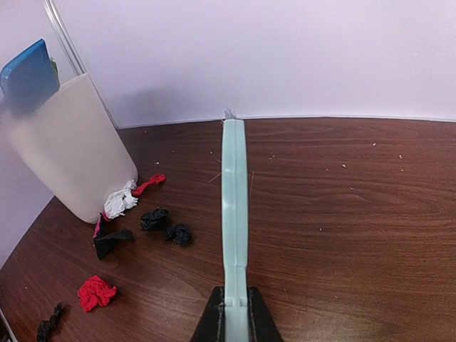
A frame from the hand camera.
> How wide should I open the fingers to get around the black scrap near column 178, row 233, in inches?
About 1.2 inches.
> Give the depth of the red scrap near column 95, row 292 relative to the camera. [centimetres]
About 31.5 centimetres.
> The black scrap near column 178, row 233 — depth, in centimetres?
About 36.3 centimetres.
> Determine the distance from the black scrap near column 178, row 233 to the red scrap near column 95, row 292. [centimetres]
About 17.7 centimetres.
